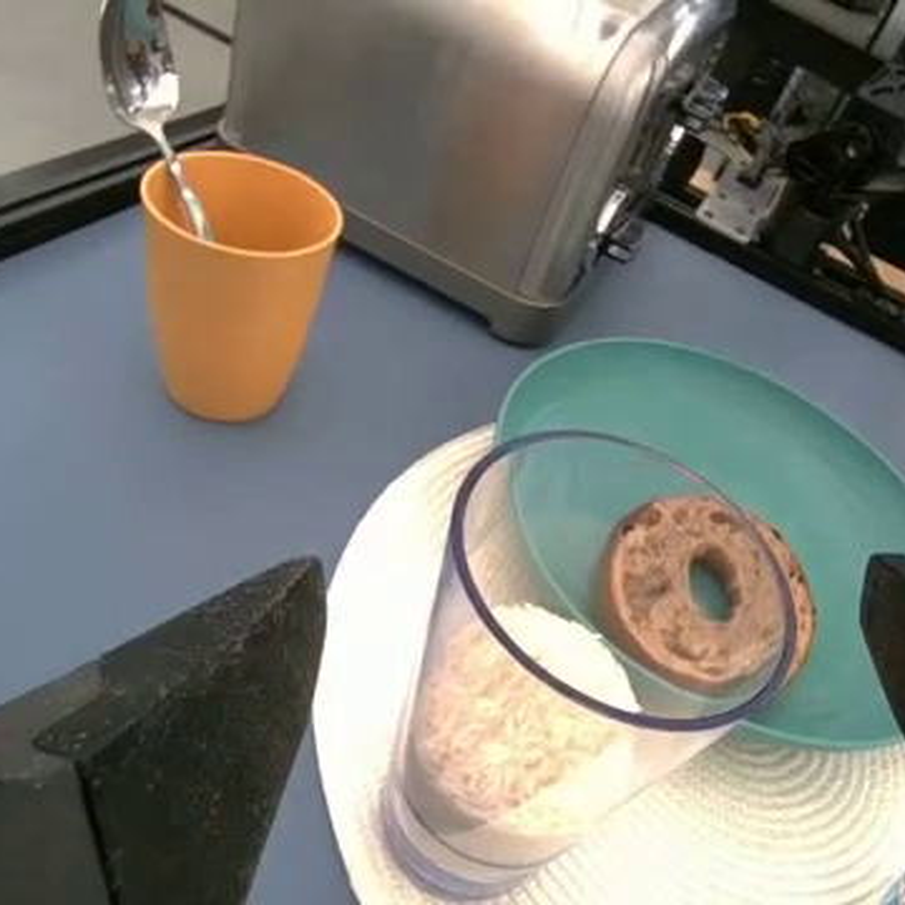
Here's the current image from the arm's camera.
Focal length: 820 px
**Question:** What's the image-vertical offset of the silver spoon at (147, 91) from the gripper's line in the wrist camera? In centimetres, please.
**Answer:** up: 8.3

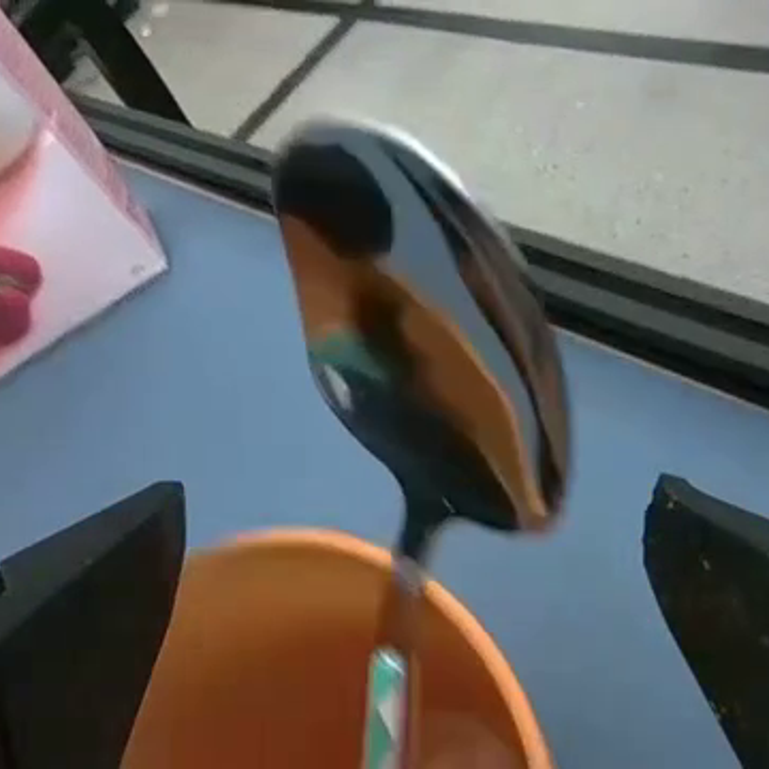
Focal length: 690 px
**Question:** What's the image-vertical offset of the silver spoon at (428, 321) from the gripper's line in the wrist camera? In centimetres, please.
**Answer:** up: 3.8

